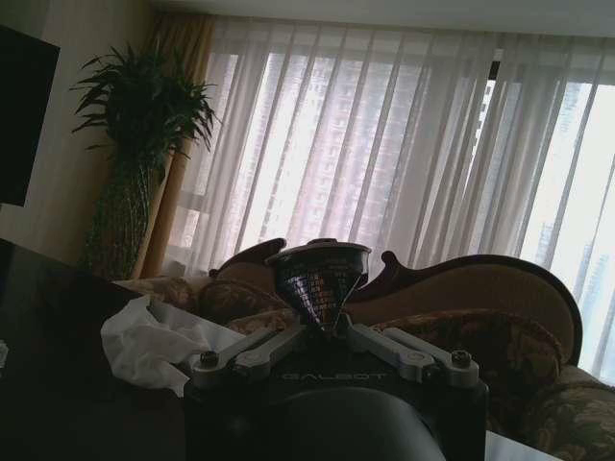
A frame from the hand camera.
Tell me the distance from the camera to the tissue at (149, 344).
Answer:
Roughly 39 cm.
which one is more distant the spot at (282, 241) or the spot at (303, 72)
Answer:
The spot at (303, 72).
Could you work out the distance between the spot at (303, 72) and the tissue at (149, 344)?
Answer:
Roughly 252 cm.
